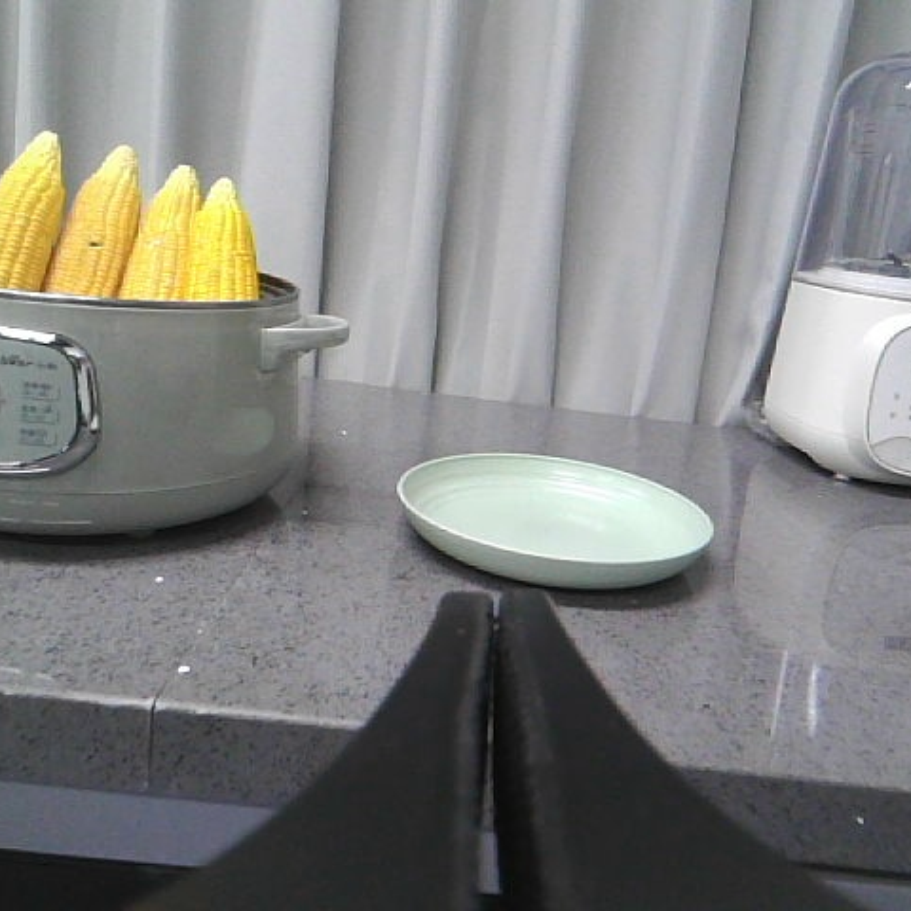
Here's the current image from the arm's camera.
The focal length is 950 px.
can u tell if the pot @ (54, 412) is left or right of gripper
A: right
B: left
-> B: left
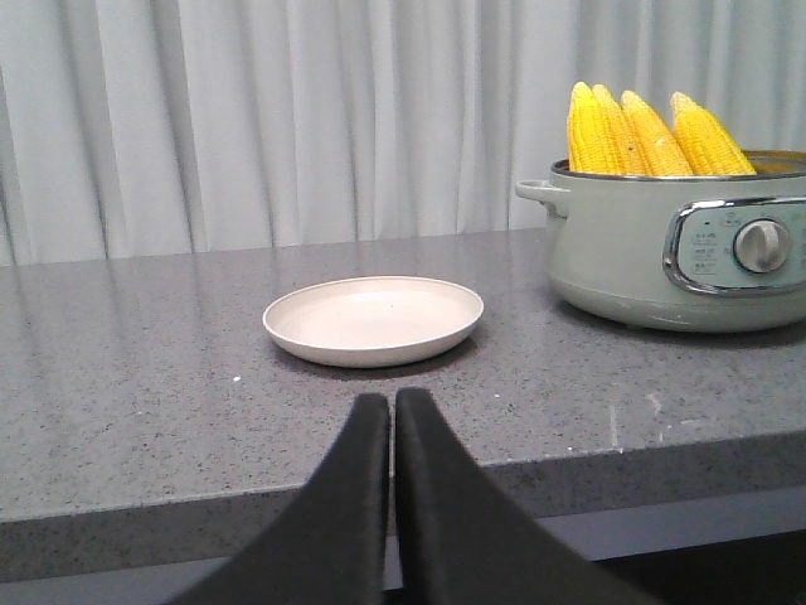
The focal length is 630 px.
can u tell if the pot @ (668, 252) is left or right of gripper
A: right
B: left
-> A: right
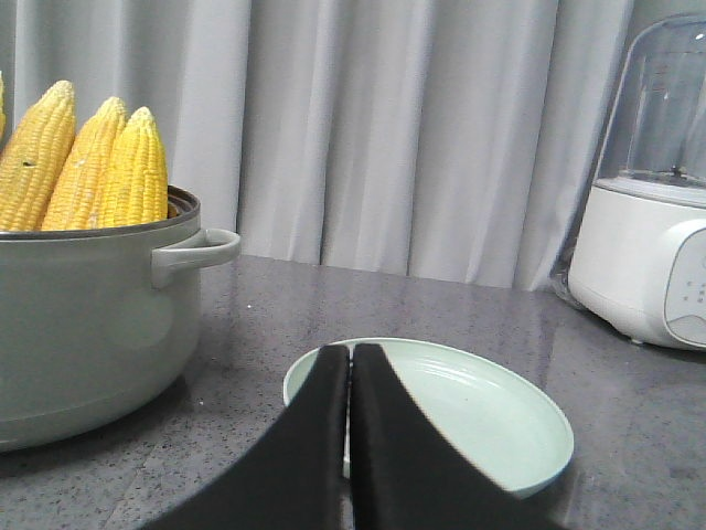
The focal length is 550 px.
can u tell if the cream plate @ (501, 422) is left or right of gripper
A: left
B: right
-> B: right
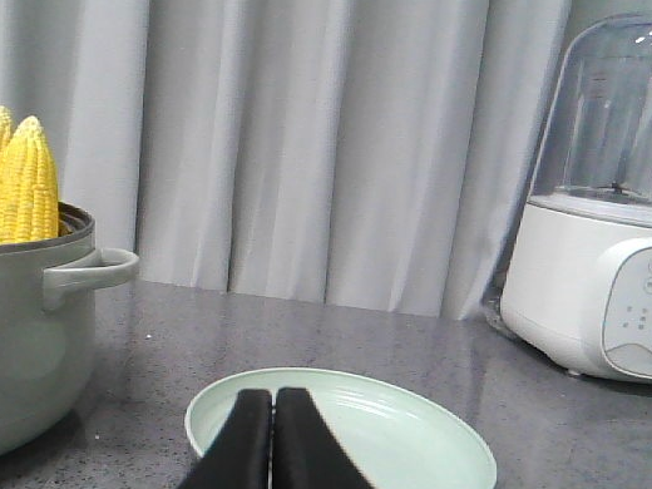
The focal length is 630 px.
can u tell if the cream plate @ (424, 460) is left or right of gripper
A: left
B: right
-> B: right
